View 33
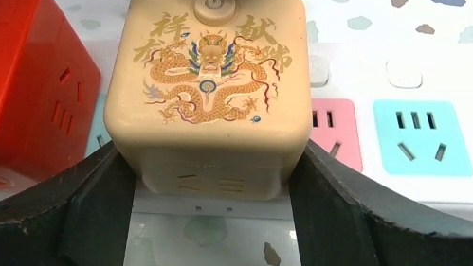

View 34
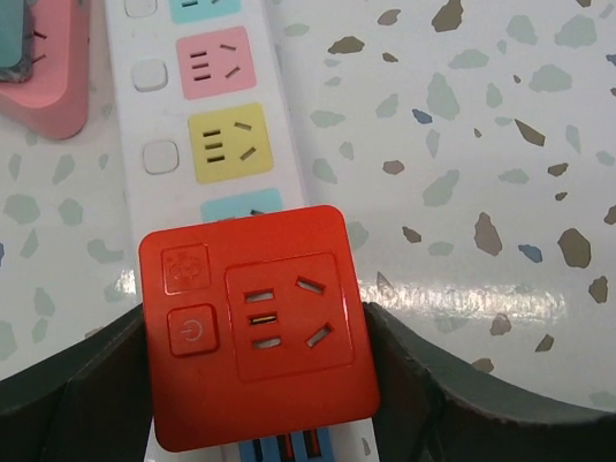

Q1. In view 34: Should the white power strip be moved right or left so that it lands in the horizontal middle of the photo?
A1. right

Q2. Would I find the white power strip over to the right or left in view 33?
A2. right

